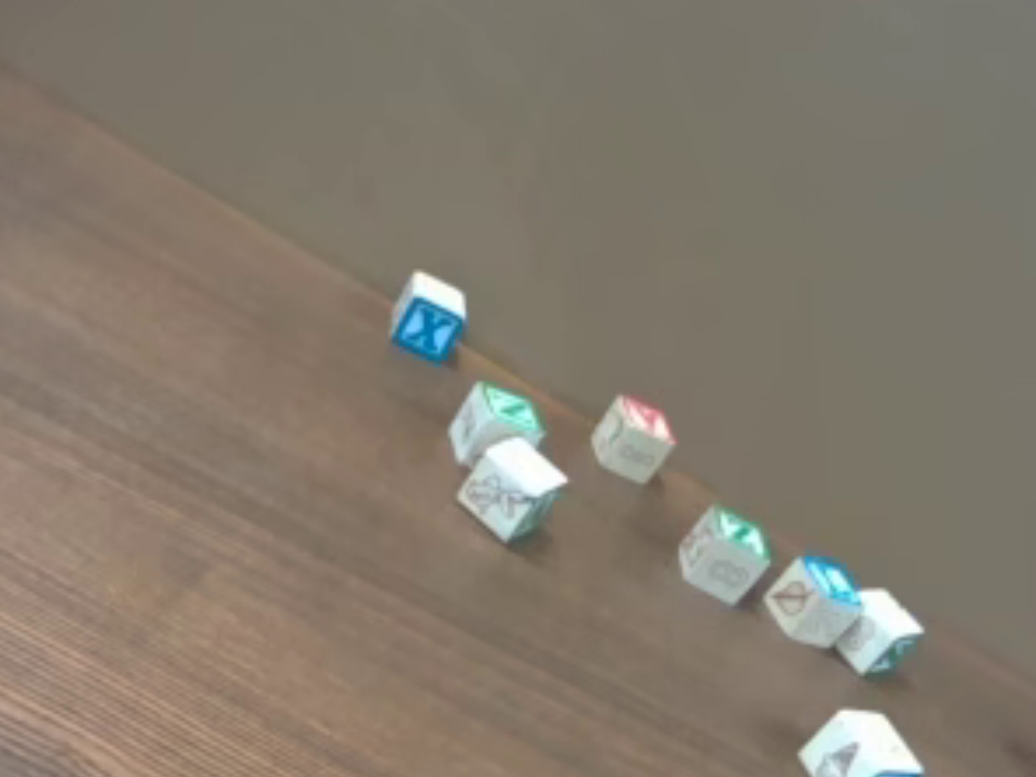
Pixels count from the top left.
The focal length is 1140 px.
From the viewpoint of this photo, the pale cube @ [509, 491] is 0.48 m away.
Side to side, the width of the pale cube @ [509, 491] is about 0.04 m.
The range from the camera to the blue-faced cube @ [859, 757] is 0.45 m.
The circle-marked cube @ [813, 600] is at a depth of 0.55 m.
The straight-line distance between the blue-faced cube @ [859, 757] and the pale cube @ [509, 491] is 0.18 m.
